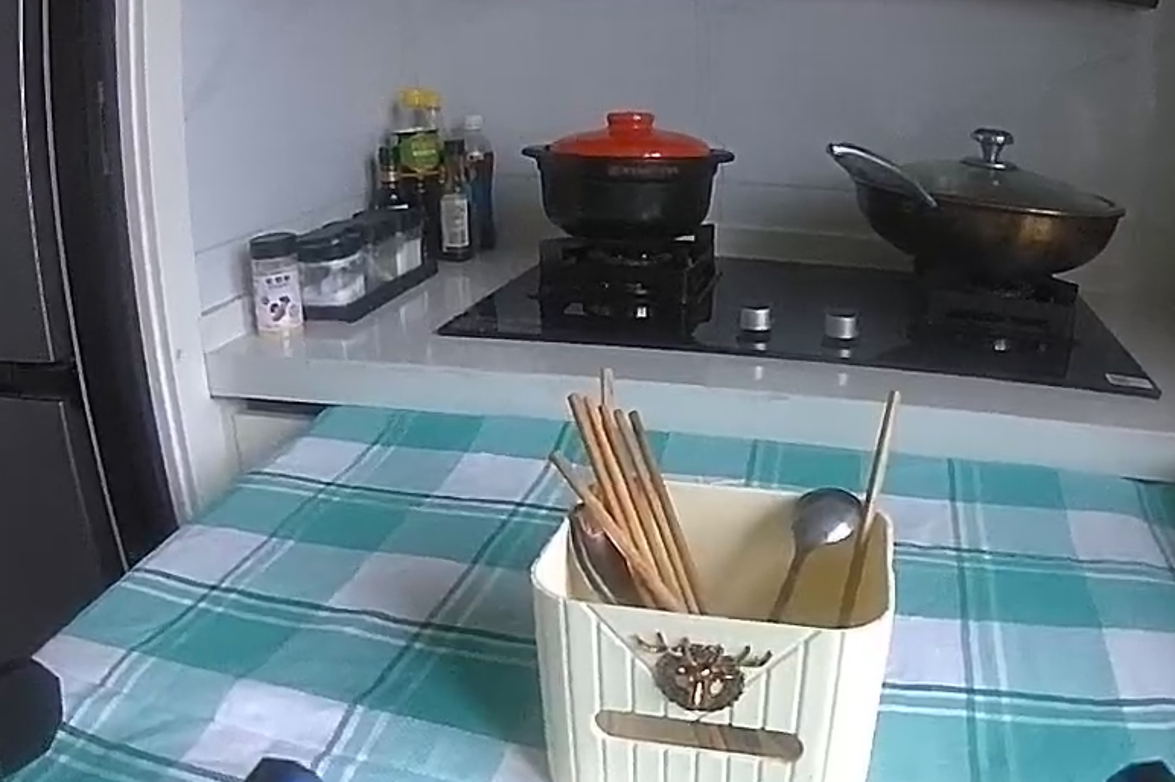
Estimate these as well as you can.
Estimate the distance between the camera and the wok near column 982, row 215. Use centimeters. The depth of the wok near column 982, row 215 is 90.7 centimeters.
So which is further, the utensil holder near column 745, row 723 or the red-lidded pot? Of the utensil holder near column 745, row 723 and the red-lidded pot, the more distant from the viewpoint is the red-lidded pot.
What's the minimum gripper opening that fits around the red-lidded pot, in centimeters? The real-world width of the red-lidded pot is close to 20.2 centimeters.
